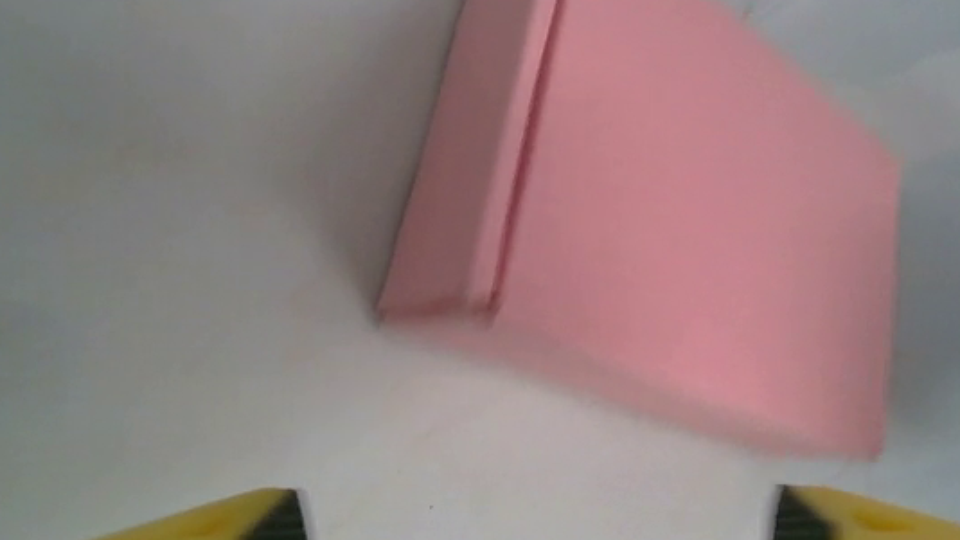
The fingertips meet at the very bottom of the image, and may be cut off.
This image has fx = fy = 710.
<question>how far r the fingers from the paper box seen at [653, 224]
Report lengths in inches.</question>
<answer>3.2 in</answer>
